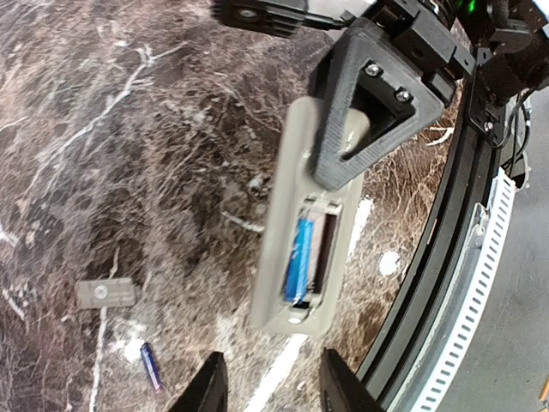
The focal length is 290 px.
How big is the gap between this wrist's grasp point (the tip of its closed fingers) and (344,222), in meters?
0.083

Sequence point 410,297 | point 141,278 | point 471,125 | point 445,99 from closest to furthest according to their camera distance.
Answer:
1. point 445,99
2. point 141,278
3. point 410,297
4. point 471,125

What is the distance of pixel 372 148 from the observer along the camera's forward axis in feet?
0.457

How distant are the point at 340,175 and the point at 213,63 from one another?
20.5cm

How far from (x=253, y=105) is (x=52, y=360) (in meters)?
0.315

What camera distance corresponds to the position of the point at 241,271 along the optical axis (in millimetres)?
241

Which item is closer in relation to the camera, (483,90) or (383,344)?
(383,344)

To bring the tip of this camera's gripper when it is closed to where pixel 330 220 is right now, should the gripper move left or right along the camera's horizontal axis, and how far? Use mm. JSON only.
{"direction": "right", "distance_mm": 31}

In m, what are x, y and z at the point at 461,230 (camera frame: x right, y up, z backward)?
(0.214, -0.026, -0.277)

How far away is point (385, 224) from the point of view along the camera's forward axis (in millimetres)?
265

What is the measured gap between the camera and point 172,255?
0.773 ft

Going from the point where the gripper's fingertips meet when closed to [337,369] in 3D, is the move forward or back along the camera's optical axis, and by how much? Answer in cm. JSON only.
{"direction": "back", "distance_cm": 1.7}

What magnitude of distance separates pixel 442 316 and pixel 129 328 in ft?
0.986

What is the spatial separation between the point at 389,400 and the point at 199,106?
0.345 meters

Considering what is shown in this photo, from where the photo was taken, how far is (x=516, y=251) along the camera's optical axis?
283mm

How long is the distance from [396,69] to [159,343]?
0.260m

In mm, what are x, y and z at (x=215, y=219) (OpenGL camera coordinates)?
(-43, -10, -246)

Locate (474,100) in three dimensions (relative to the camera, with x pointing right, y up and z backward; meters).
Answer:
(0.273, 0.139, -0.303)

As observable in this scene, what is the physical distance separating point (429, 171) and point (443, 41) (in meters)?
0.196

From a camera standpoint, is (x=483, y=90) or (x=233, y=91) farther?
(x=483, y=90)

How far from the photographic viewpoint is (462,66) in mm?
116

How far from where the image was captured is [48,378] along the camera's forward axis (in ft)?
0.642

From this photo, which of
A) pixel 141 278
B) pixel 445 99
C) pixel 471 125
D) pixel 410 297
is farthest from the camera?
pixel 471 125

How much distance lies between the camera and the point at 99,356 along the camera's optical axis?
0.689 ft

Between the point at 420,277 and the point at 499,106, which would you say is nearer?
the point at 420,277

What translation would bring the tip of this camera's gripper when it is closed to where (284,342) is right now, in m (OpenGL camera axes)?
(0.012, -0.063, -0.143)

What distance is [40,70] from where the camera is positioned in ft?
0.804
